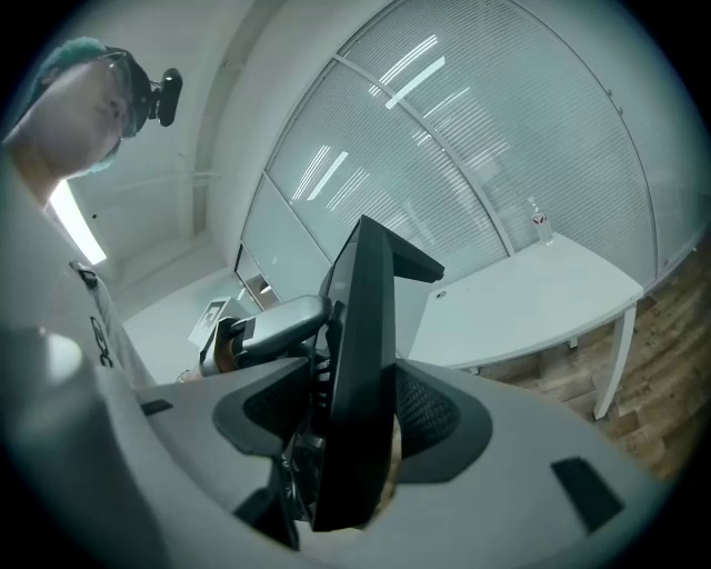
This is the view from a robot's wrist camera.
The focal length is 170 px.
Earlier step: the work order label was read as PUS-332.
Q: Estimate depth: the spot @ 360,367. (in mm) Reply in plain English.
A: 93 millimeters, roughly.
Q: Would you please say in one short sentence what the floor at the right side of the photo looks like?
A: The floor has a brown, wood-like pattern.
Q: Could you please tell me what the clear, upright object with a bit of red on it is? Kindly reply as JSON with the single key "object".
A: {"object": "bottle"}
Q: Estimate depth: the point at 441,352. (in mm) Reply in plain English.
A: Depth: 549 millimeters.
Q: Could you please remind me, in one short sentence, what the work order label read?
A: The work order label read PUS-332.
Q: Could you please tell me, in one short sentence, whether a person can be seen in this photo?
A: Yes, a person can be seen on the left side.
